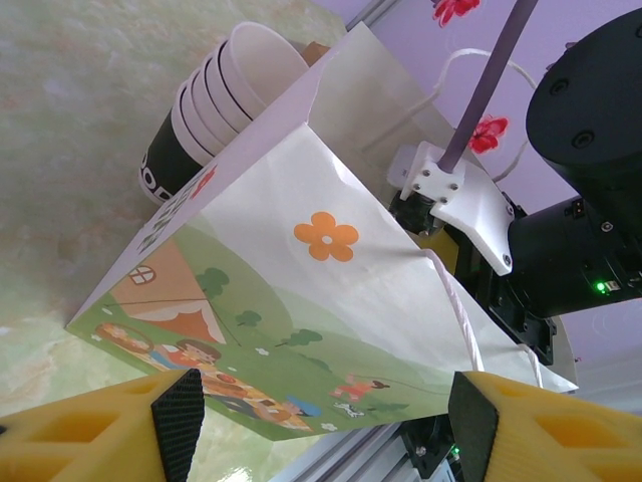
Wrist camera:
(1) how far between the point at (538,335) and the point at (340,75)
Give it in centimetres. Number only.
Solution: 17.5
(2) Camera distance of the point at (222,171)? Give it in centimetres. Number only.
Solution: 17.9
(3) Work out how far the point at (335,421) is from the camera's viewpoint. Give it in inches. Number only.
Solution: 11.3
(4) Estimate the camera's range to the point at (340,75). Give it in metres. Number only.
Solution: 0.211
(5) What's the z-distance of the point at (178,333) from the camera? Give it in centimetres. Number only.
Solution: 24.7
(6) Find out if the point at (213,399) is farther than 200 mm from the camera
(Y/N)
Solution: Y
